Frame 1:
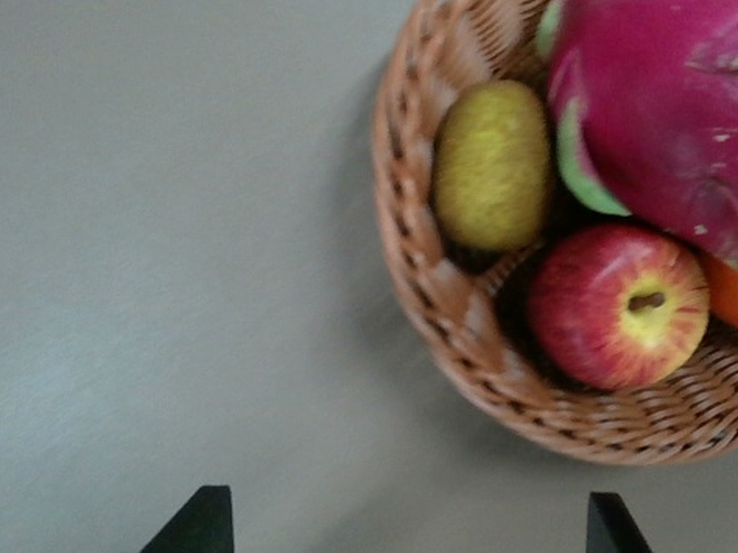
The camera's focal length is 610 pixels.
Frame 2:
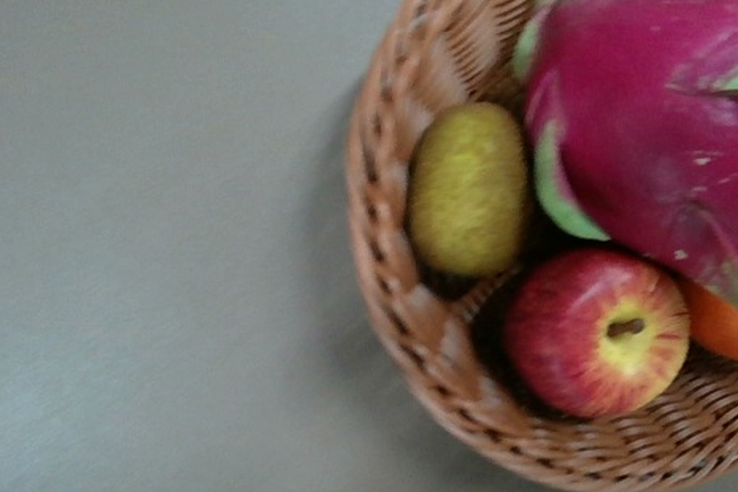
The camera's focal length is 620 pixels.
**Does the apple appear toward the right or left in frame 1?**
right

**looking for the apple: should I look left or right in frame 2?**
right

